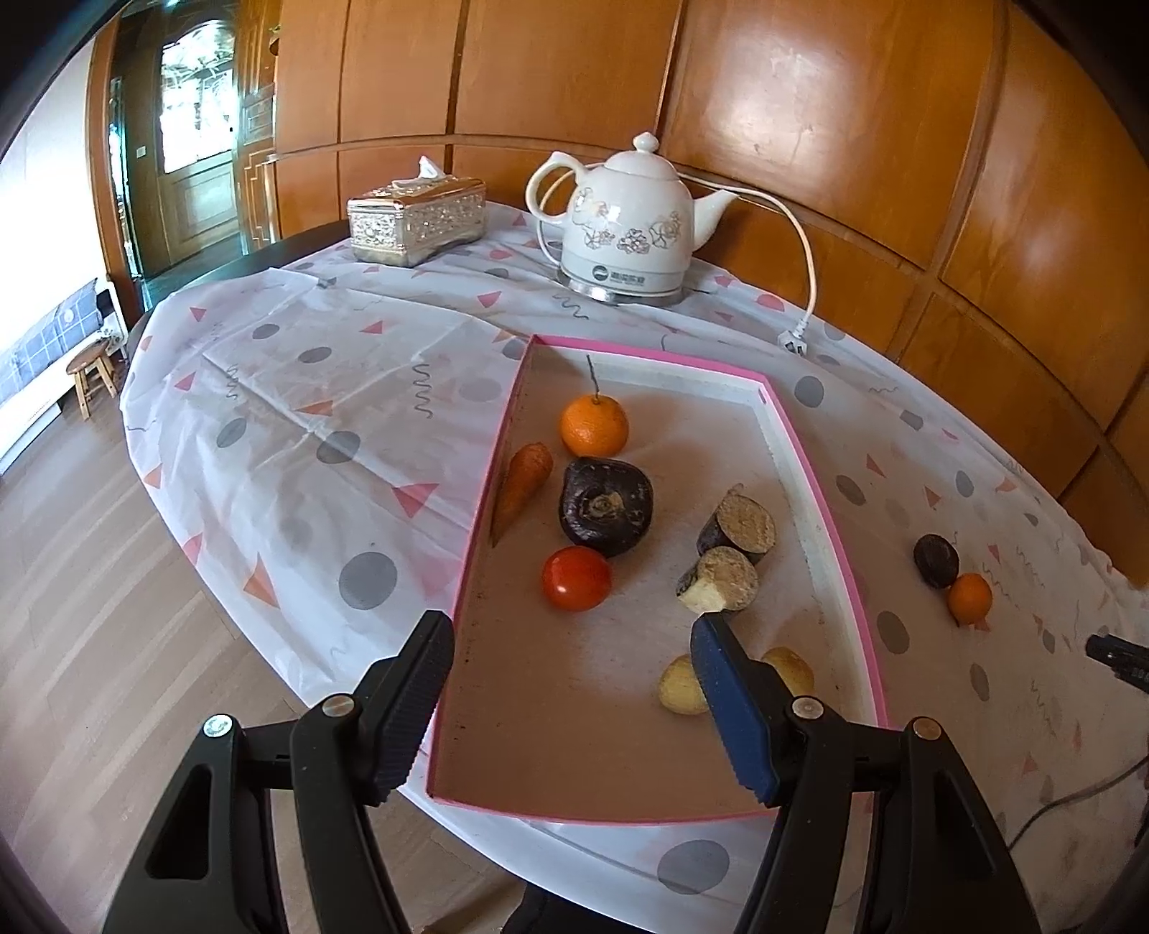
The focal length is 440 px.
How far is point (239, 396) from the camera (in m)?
0.274
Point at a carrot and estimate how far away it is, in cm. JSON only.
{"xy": [532, 462], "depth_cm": 23.1}
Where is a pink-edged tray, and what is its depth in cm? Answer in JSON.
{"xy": [552, 724], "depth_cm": 16.2}
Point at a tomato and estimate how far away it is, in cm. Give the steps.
Pixel: (576, 575)
Edges: (541, 579), (611, 579)
Span in the image = 611 - 541 = 70 px
True span ≈ 3.0 cm
Distance from the camera = focal length · true span / span in the image = 440 · 3.0 / 70 = 18.9 cm
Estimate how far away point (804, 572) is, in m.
0.229
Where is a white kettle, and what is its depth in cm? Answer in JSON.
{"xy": [632, 225], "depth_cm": 38.1}
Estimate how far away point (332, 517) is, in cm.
21.5
